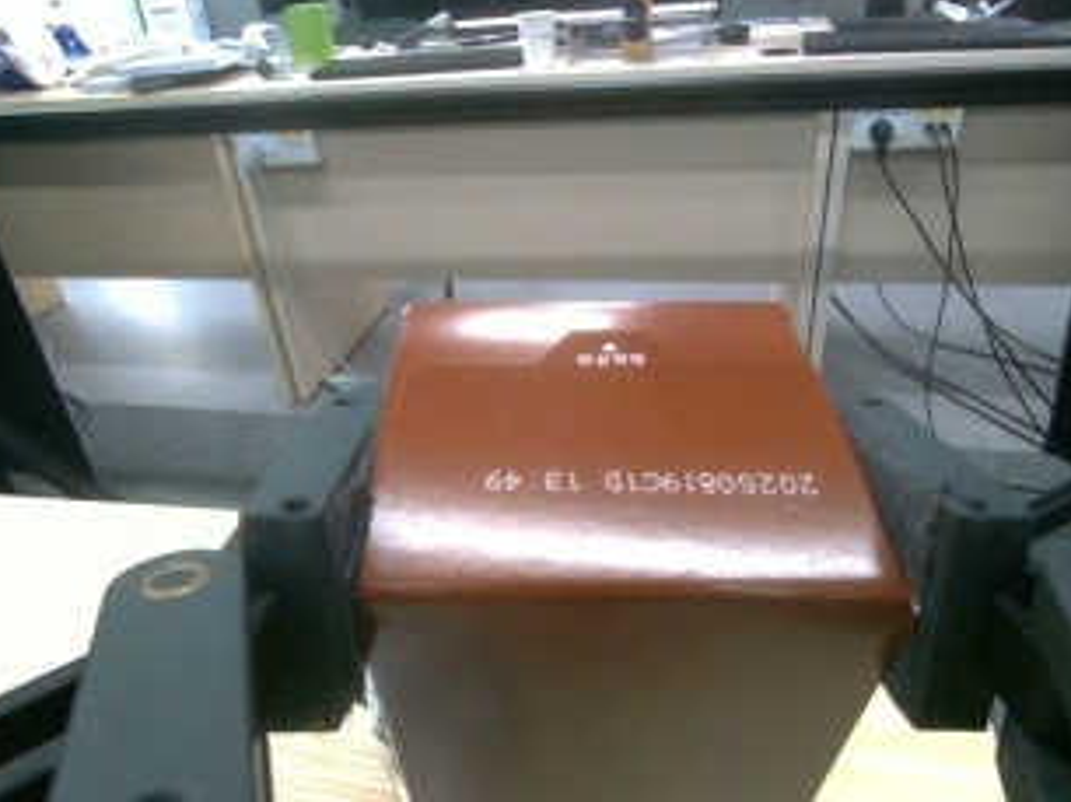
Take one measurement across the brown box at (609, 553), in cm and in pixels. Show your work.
True span ≈ 5.0 cm
Opposite edges: (365, 553), (890, 553)
Apparent span = 890 - 365 = 525 px
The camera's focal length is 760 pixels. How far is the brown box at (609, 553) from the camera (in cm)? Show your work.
Distance from the camera = focal length × true span / apparent span = 760 × 5.0 / 525 = 7.2 cm
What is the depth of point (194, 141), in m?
1.523
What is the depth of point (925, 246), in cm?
136.4
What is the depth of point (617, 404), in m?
0.089
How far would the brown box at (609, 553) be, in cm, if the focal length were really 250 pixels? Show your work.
Distance from the camera = focal length × true span / apparent span = 250 × 5.0 / 525 = 2.4 cm
